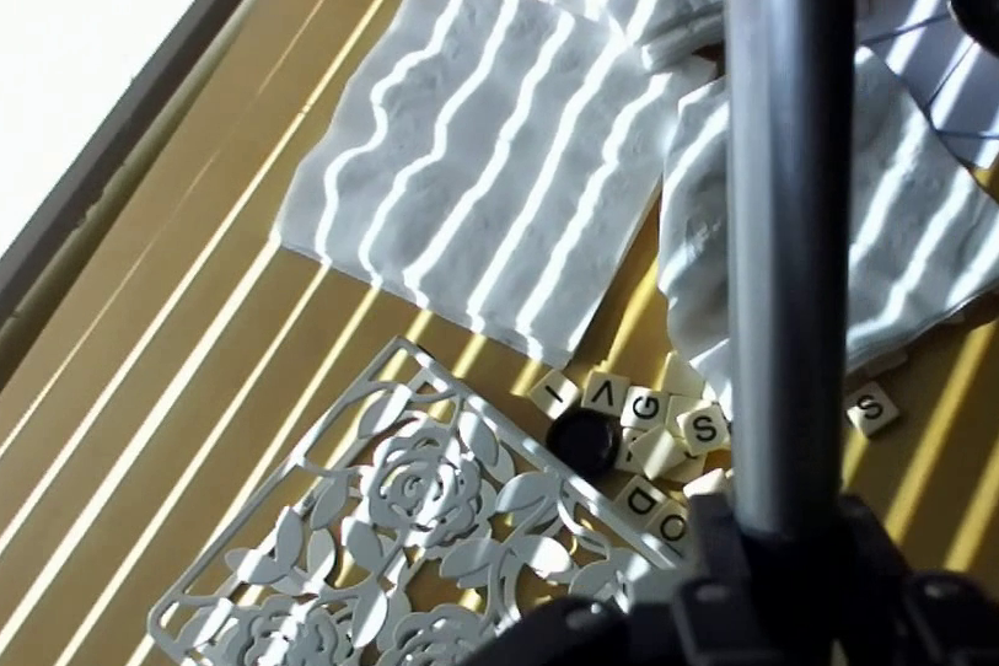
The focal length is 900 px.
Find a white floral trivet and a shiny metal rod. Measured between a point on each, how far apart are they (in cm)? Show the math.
White floral trivet: at (419, 509), depth ≈ 35.9 cm
Shiny metal rod: at (790, 30), depth ≈ 11.7 cm
Gap in the image plane ≈ 12.9 cm
Depth gap = 35.9 - 11.7 = 24.2 cm
Straight-line distance = √(gap in the image plane² + depth gap²) = √(12.9² + 24.2²) = 27.4 cm
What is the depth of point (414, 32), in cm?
46.9
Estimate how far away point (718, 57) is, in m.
0.453
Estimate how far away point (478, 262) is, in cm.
42.4
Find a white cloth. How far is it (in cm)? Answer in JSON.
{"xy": [479, 175], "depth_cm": 44.0}
